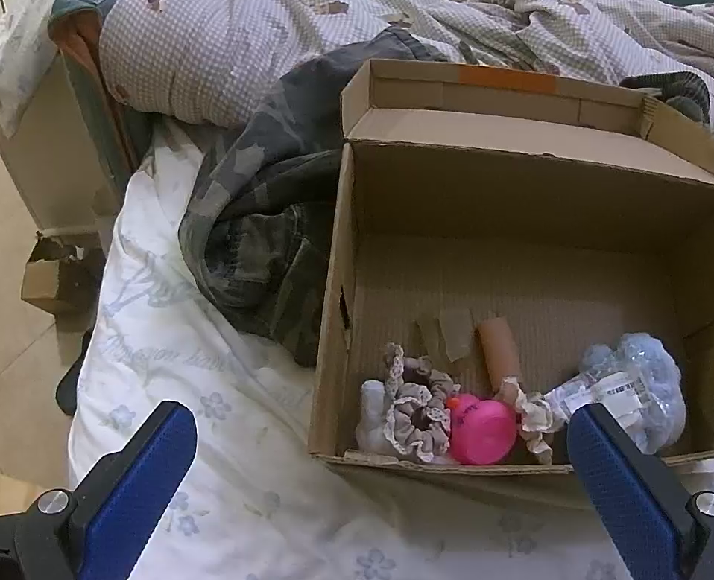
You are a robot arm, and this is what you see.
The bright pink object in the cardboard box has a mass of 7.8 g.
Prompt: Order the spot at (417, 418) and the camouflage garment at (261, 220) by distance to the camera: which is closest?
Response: the spot at (417, 418)

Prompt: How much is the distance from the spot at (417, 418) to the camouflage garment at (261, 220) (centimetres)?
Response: 18.8 cm

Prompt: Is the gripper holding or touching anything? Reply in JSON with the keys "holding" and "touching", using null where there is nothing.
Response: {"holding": null, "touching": null}

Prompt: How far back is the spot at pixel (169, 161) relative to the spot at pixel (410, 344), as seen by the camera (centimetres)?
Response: 16.8 cm

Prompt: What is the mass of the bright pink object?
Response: 7.8 g

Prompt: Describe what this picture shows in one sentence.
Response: Two blue gripper fingers reach toward an open cardboard box on a bed, with a few small items inside it, including a bright pink object and a light blue bundle in clear plastic, and a camouflage garment lying beside it.

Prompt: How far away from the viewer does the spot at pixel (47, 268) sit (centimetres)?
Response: 81.6 cm

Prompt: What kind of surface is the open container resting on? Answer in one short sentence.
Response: It is resting on a bed covered with a white floral sheet.

